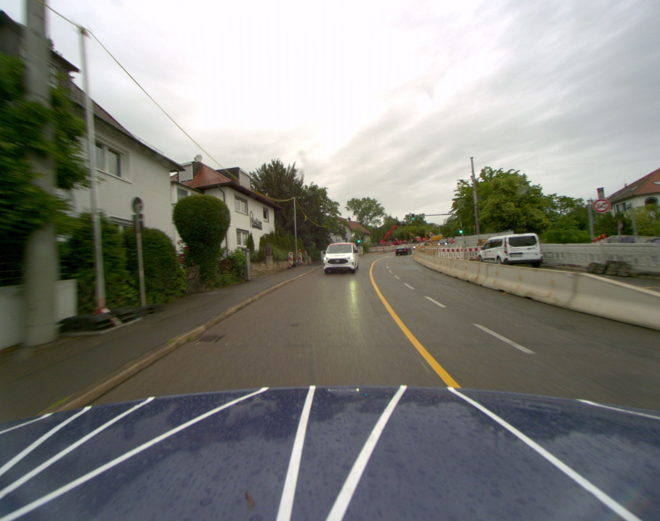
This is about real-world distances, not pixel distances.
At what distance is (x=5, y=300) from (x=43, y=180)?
2.06m

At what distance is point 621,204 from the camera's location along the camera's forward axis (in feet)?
152

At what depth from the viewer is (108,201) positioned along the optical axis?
9.19 m

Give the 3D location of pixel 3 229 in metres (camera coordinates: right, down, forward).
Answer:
(-4.86, -0.46, 3.66)

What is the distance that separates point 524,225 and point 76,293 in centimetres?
3143

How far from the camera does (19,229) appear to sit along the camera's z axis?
3848mm

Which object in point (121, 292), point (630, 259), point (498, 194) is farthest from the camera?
point (498, 194)

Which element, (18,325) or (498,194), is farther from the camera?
(498,194)

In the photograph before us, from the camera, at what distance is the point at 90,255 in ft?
18.5

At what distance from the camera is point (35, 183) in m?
3.95

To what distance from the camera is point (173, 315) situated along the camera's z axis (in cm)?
676

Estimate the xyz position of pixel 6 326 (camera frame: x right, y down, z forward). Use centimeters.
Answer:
(-528, 108, 407)

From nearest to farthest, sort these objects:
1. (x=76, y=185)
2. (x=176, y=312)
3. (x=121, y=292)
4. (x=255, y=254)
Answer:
(x=76, y=185), (x=121, y=292), (x=176, y=312), (x=255, y=254)

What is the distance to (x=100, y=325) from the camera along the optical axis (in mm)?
4839

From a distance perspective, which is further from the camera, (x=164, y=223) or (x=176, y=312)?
(x=164, y=223)

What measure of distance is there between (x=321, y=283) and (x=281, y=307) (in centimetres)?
543

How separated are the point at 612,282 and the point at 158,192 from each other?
60.9 feet

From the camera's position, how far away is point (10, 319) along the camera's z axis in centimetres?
412

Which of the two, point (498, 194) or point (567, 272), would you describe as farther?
point (498, 194)

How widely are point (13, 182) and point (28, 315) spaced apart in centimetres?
210

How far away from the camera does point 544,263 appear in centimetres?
1427

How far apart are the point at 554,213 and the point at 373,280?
5791 cm

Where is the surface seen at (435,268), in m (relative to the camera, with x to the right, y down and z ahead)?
(6.05, 0.44, 16.15)
